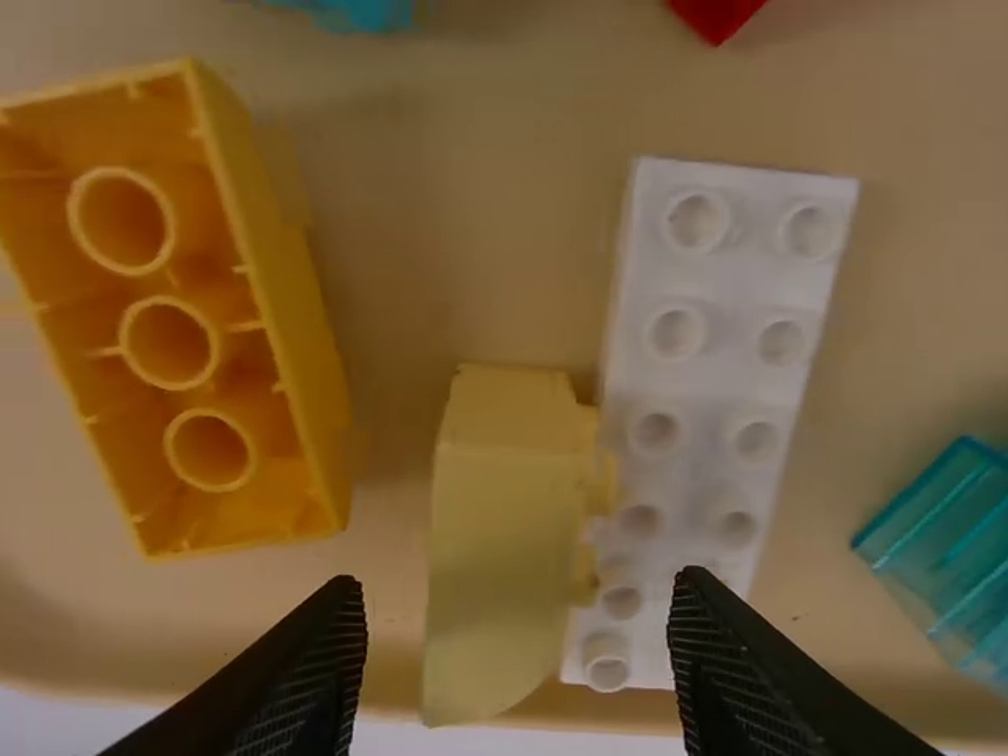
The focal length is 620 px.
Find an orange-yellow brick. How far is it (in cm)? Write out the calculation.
Pixel: (300, 339)
Edge pixels: (109, 77), (235, 548)
Span in the image = √((235 - 109)² + (548 - 77)²) = 488 px
Real span ≈ 6.6 cm
Depth = focal length × real span / span in the image = 620 × 6.6 / 488 = 8.4 cm
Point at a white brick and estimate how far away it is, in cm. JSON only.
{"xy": [717, 317], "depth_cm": 10.0}
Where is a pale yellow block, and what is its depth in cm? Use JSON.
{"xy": [501, 536], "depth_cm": 8.5}
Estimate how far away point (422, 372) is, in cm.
10.9
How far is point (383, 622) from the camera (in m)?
0.127
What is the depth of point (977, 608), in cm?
10.0
